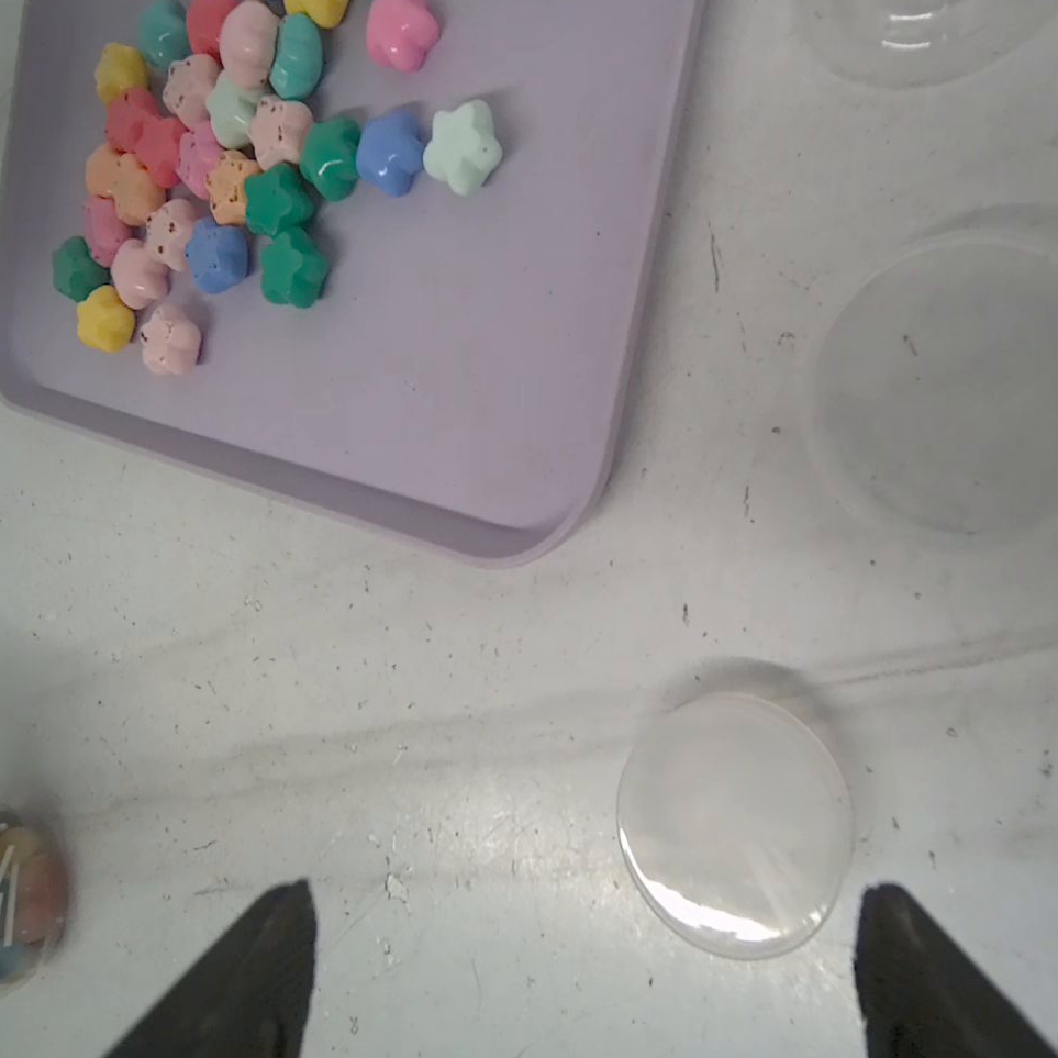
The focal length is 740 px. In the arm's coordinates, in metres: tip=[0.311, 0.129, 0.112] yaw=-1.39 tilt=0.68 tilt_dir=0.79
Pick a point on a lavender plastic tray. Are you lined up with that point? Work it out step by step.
Lavender plastic tray: pixel (468, 359)
Going straight down, the gripper lands at: (747, 760)
Gap right in the image ≈ -0.084 m
Gap up in the image ≈ 0.102 m
Image right, in the arm's axes = (cos(yaw), sin(yaw)) = (cos(-1.39), sin(-1.39)) = (0.180, -0.984)
Image up, in the arm's axes = (-sin(yaw), cos(yaw)) = (0.984, 0.180)
Move = gap right × image right + gap up × image up = -0.084 × (0.180, -0.984) + 0.102 × (0.984, 0.180) = (0.085, 0.101) m
Goal = tip + move = (0.311, 0.129) + (0.085, 0.101) = (0.396, 0.230) m
Distance to move = √(0.085² + 0.101²) = 0.132 m
Lined up (within 0.02 m)? 0.132 ≥ 0.02, so no
